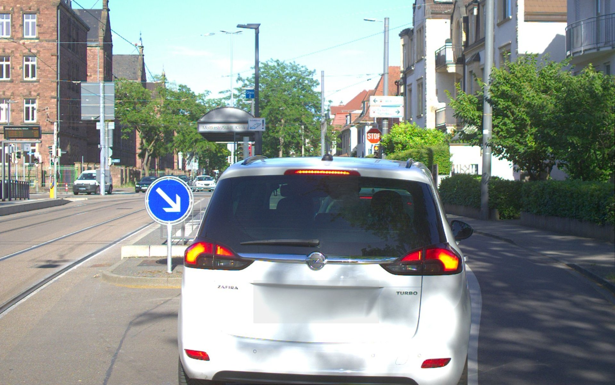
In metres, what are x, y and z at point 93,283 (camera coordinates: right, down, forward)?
(-2.90, 1.28, 14.96)

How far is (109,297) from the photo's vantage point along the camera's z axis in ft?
43.9

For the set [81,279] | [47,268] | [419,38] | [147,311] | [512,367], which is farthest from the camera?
[419,38]

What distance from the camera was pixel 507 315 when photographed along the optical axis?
12.3 metres

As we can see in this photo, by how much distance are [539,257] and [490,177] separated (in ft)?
53.1

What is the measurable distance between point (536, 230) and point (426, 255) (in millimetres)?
23049

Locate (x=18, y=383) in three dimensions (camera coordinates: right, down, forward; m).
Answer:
(-2.11, 1.42, 8.06)

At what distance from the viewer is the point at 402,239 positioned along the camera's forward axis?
620 cm

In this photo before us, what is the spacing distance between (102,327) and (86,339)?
720 millimetres

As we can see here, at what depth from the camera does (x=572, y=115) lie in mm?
29530

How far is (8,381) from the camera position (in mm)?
8090

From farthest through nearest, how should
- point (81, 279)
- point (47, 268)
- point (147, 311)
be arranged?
1. point (47, 268)
2. point (81, 279)
3. point (147, 311)

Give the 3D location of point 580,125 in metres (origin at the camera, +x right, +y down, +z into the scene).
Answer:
(7.02, -1.59, 27.95)

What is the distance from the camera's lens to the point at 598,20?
38.6 m

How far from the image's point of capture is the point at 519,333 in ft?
36.1

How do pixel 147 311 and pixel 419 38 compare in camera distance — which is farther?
pixel 419 38

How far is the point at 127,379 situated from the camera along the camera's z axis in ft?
26.6

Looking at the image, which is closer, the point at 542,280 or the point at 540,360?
the point at 540,360

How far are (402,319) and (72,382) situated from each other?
2983mm

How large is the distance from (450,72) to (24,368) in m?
59.9

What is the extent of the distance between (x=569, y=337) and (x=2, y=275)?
8901 mm

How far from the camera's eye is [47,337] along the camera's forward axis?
33.6ft

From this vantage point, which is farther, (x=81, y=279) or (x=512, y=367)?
(x=81, y=279)
